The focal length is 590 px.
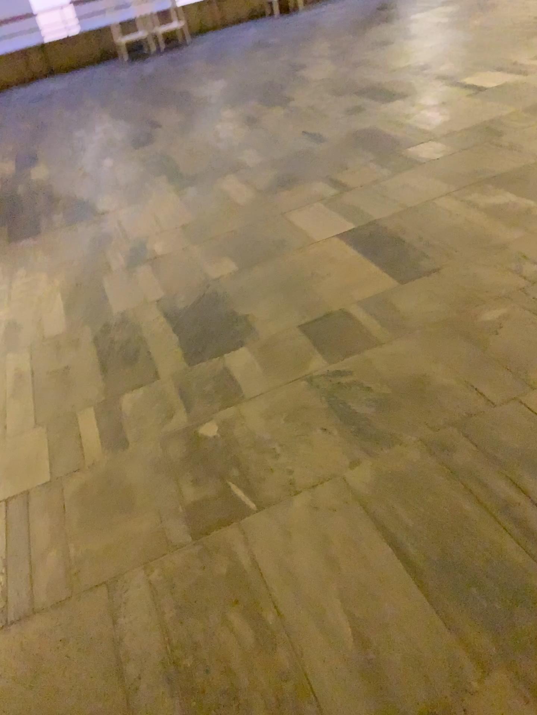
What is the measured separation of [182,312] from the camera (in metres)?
2.53

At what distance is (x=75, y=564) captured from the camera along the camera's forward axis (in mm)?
1554

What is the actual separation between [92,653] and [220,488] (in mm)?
512

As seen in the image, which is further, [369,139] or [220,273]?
[369,139]

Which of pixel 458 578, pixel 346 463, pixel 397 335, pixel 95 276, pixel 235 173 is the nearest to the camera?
pixel 458 578

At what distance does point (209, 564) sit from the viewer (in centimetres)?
147

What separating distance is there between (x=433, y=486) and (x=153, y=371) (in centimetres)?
112

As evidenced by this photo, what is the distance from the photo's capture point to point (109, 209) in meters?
3.81

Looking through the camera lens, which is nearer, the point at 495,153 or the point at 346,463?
the point at 346,463

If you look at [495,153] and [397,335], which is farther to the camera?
[495,153]

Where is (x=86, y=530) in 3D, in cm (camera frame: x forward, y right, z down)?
(165, -50, 50)

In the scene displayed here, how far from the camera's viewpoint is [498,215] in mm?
2650

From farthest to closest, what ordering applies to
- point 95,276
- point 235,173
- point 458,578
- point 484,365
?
point 235,173, point 95,276, point 484,365, point 458,578

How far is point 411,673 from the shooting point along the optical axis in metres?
1.17

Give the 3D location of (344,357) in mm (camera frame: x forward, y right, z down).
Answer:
(2041, 265, 26)

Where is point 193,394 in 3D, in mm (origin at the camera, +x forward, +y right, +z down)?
(2051, -256, 152)

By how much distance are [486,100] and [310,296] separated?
8.71 ft

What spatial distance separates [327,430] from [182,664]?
0.76 m

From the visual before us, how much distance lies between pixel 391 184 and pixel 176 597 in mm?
2498

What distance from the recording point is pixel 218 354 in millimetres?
2215

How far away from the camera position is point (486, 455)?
1.56 metres

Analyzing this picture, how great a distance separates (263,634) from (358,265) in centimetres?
165

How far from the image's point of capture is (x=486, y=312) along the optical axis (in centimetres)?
207
